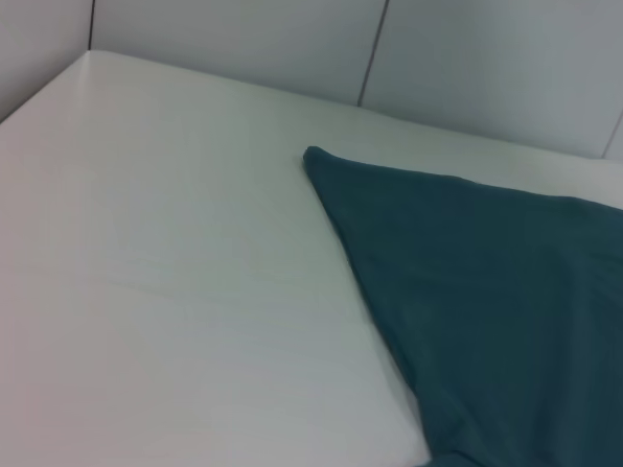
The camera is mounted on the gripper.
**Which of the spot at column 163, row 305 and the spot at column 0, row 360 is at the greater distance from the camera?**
The spot at column 163, row 305

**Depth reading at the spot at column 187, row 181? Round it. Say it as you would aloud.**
Fifty-three centimetres

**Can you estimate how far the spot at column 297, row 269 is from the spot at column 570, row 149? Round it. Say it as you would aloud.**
Seventy centimetres

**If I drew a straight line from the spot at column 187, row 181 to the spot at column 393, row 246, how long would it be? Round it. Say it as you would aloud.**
Eighteen centimetres

